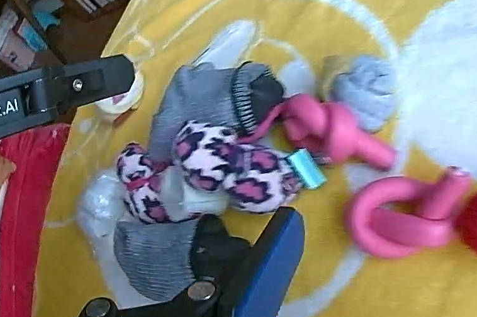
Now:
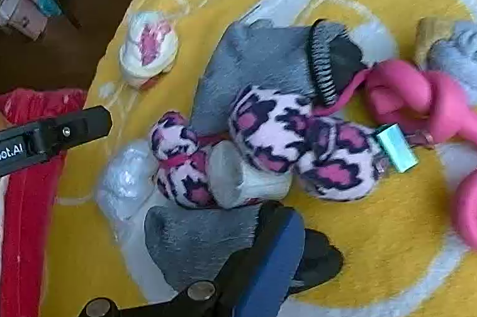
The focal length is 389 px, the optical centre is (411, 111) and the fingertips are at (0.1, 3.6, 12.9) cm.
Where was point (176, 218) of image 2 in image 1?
[135, 229]
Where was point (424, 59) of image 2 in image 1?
[327, 92]
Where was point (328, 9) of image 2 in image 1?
[263, 49]
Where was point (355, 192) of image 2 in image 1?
[267, 205]
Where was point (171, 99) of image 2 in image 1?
[134, 132]
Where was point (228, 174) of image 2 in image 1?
[175, 193]
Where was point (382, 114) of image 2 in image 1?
[296, 140]
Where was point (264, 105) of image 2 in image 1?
[195, 136]
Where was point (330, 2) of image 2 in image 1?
[265, 43]
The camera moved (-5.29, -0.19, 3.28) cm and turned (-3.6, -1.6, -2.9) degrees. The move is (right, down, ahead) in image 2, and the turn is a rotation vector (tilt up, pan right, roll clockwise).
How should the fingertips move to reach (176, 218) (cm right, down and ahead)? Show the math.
Match in image 1: (135, 229)
Lens distortion: too large to triangulate
Depth ≈ 18.3 cm
Right of the camera ≈ -13.2 cm
Down from the camera ≈ 6.0 cm
Offset = (right, down, depth) − fingertips = (-13.2, 6.0, 18.3) − (0.1, 3.6, 12.9) = (-13.3, 2.4, 5.4) cm
If I closed now, would that point be between the fingertips? no
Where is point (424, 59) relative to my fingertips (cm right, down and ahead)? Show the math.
Match in image 1: (327, 92)
Lens distortion: small
Corrected for the turn = (327, 92) rotated by (3.6, 1.6, 2.9) degrees = (340, 64)
Shift in x = 340 − 424 = -84 px
Pixels from centre = 340 − 411 = -71 px
Depth = (focal length × move right − pixels from centre × move ahead) / shift = (389 × (-5.29) − (-71) × 3.28) / (-84) = (-2057.81 − (-232.88)) / (-84) = -1824.93 / (-84) = 21.7 cm
Right of the camera = (x − centre x) × depth / focal length = (424 − 411) × 21.7 / 389 = 0.7 cm
Down from the camera = (y − centre y) × depth / focal length = (59 − 111) × 21.7 / 389 = -2.9 cm
Offset = (right, down, depth) − fingertips = (0.7, -2.9, 21.7) − (0.1, 3.6, 12.9) = (0.6, -6.5, 8.8) cm
If I closed now, would that point be between the fingertips? no
